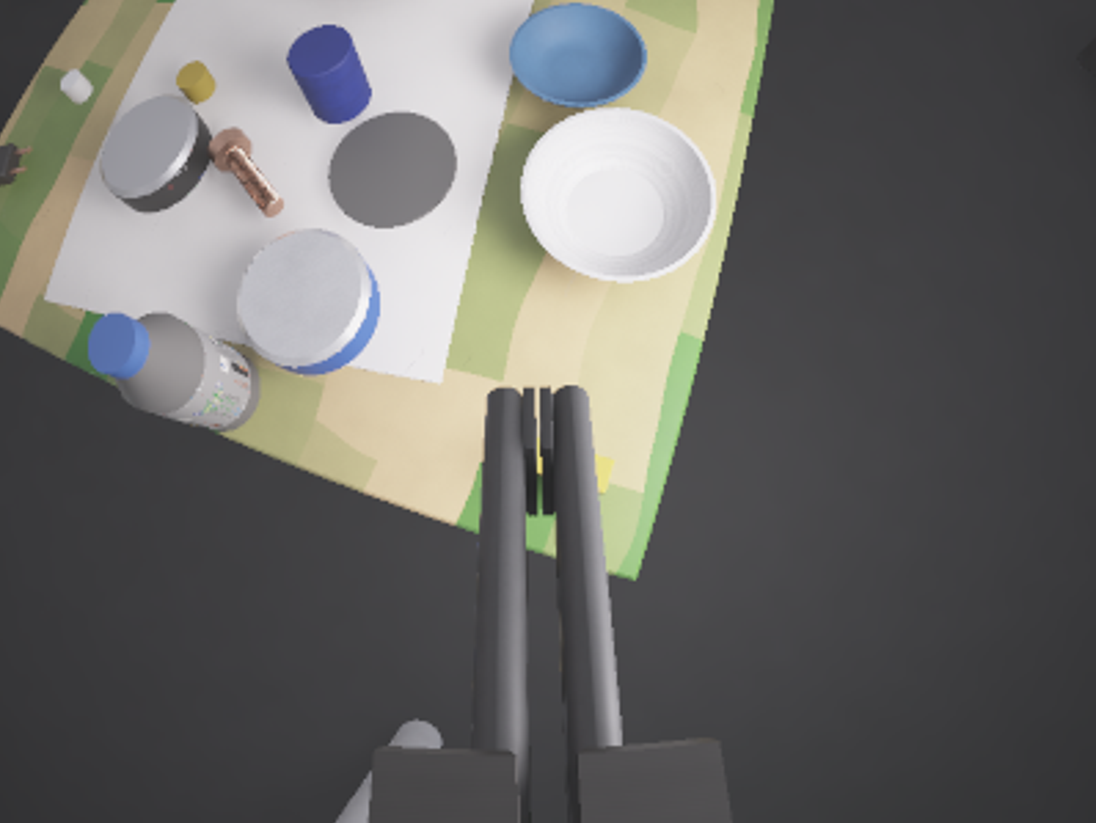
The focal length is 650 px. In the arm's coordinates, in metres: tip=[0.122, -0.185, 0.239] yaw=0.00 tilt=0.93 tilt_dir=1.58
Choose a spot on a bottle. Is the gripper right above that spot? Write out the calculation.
Bottle: at (174, 370)
Going straight down, the gripper lands at: (543, 477)
Offset right in the picture ≈ -0.181 m
Offset up in the picture ≈ 0.045 m
Picture right, in the arm's axes = (cos(yaw), sin(yaw)) = (cos(0.00), sin(0.00)) = (1.000, 0.000)
Picture up, in the arm's axes = (-sin(yaw), cos(yaw)) = (0.000, 1.000)
Move = offset right * picture right + offset up * picture up = -0.181 * (1.000, 0.000) + 0.045 * (0.000, 1.000) = (-0.181, 0.045) m
Target = tip + move = (0.122, -0.185) + (-0.181, 0.045) = (-0.059, -0.140) m
Distance to move = sqrt((-0.181)^2 + 0.045^2) = 0.187 m
Lined up (within 0.02 m)? 0.187 >= 0.02, so no
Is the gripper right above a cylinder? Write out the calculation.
Cylinder: at (329, 72)
Going straight down, the gripper lands at: (543, 477)
Offset right in the picture ≈ -0.129 m
Offset up in the picture ≈ 0.242 m
Picture right, in the arm's axes = (cos(yaw), sin(yaw)) = (cos(0.00), sin(0.00)) = (1.000, 0.000)
Picture up, in the arm's axes = (-sin(yaw), cos(yaw)) = (0.000, 1.000)
Move = offset right * picture right + offset up * picture up = -0.129 * (1.000, 0.000) + 0.242 * (0.000, 1.000) = (-0.129, 0.242) m
Target = tip + move = (0.122, -0.185) + (-0.129, 0.242) = (-0.007, 0.057) m
Distance to move = sqrt((-0.129)^2 + 0.242^2) = 0.274 m
Lined up (within 0.02 m)? 0.274 >= 0.02, so no
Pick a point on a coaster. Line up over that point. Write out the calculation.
Coaster: at (392, 169)
Going straight down, the gripper lands at: (543, 477)
Offset right in the picture ≈ -0.095 m
Offset up in the picture ≈ 0.198 m
Picture right, in the arm's axes = (cos(yaw), sin(yaw)) = (cos(0.00), sin(0.00)) = (1.000, 0.000)
Picture up, in the arm's axes = (-sin(yaw), cos(yaw)) = (0.000, 1.000)
Move = offset right * picture right + offset up * picture up = -0.095 * (1.000, 0.000) + 0.198 * (0.000, 1.000) = (-0.095, 0.198) m
Target = tip + move = (0.122, -0.185) + (-0.095, 0.198) = (0.027, 0.013) m
Distance to move = sqrt((-0.095)^2 + 0.198^2) = 0.220 m
Already lined up (within 0.02 m)? 0.220 >= 0.02, so no
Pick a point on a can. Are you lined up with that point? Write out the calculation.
Can: at (309, 301)
Going straight down, the gripper lands at: (543, 477)
Offset right in the picture ≈ -0.131 m
Offset up in the picture ≈ 0.097 m
Picture right, in the arm's axes = (cos(yaw), sin(yaw)) = (cos(0.00), sin(0.00)) = (1.000, 0.000)
Picture up, in the arm's axes = (-sin(yaw), cos(yaw)) = (0.000, 1.000)
Move = offset right * picture right + offset up * picture up = -0.131 * (1.000, 0.000) + 0.097 * (0.000, 1.000) = (-0.131, 0.097) m
Target = tip + move = (0.122, -0.185) + (-0.131, 0.097) = (-0.009, -0.088) m
Distance to move = sqrt((-0.131)^2 + 0.097^2) = 0.163 m
Lined up (within 0.02 m)? 0.163 >= 0.02, so no
